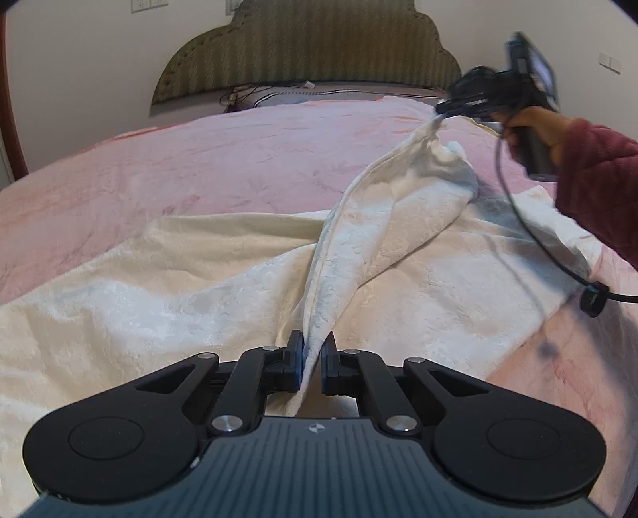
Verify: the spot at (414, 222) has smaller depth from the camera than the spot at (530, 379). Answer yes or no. no
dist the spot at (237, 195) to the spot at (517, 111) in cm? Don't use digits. thirty-four centimetres
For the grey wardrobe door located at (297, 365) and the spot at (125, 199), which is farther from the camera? grey wardrobe door not found
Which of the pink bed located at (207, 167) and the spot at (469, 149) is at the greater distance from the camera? the spot at (469, 149)
